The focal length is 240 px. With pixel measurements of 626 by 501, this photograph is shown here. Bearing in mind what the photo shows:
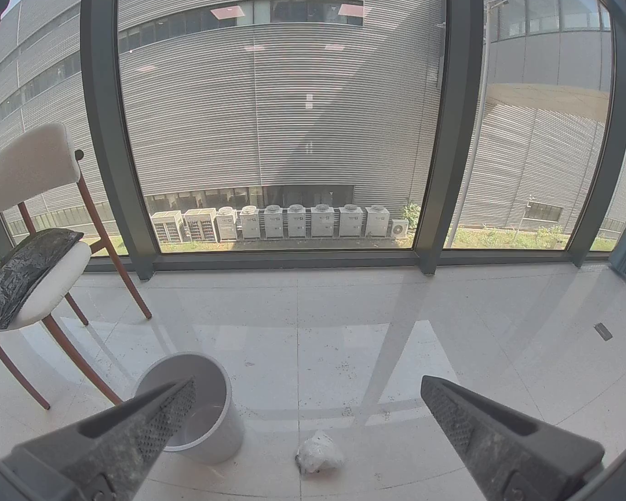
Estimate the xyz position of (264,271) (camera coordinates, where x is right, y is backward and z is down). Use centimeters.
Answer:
(-24.0, -115.9, 10.0)

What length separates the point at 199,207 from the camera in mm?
1084

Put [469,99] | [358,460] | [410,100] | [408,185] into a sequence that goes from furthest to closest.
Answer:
[408,185], [410,100], [469,99], [358,460]

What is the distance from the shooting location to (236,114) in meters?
0.894

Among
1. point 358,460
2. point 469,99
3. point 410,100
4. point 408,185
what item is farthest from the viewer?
point 408,185

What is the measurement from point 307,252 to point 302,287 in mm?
219

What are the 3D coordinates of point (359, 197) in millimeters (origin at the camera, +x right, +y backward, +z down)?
(220, -1111, -250)

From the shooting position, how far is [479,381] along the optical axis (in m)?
0.634

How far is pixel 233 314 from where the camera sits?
90.8 cm

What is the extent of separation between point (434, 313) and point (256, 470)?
86.0 centimetres

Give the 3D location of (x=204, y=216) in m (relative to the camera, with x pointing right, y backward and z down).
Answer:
(-0.534, -1.108, -0.173)

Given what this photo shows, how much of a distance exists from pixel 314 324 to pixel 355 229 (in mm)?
542

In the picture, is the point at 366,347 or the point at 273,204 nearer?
the point at 366,347

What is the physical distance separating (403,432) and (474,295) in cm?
76.9

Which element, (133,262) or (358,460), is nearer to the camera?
(358,460)

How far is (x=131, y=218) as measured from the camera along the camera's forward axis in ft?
3.174

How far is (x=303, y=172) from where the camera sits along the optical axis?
40.82 inches

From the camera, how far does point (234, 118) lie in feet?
2.961

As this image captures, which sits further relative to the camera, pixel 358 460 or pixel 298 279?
pixel 298 279

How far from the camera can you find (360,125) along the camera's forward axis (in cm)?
94.6

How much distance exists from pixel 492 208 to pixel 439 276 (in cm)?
51.9

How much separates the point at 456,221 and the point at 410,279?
1.336 ft

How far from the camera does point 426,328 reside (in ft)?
2.787
